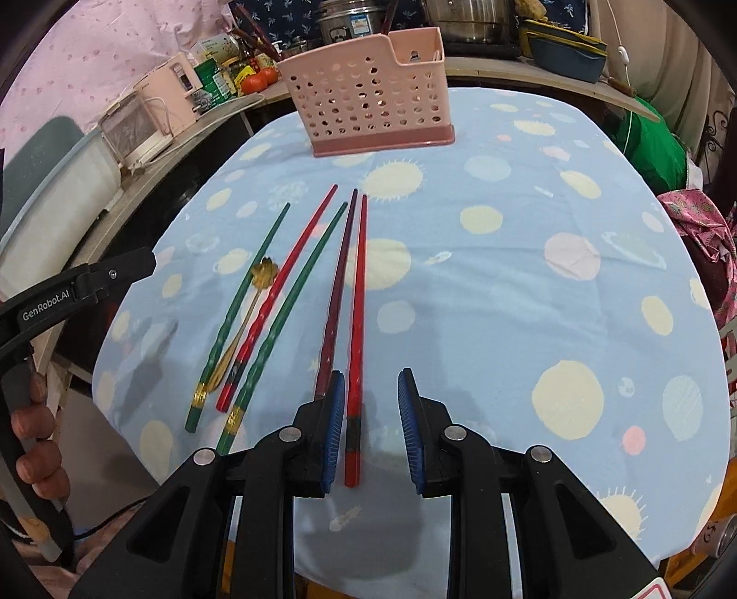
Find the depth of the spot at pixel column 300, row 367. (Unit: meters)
Maybe 0.179m.
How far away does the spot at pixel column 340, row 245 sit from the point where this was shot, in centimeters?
23.1cm.
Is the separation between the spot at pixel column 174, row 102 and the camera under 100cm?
Yes.
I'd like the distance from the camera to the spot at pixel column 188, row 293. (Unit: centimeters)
Approximately 25.2cm.
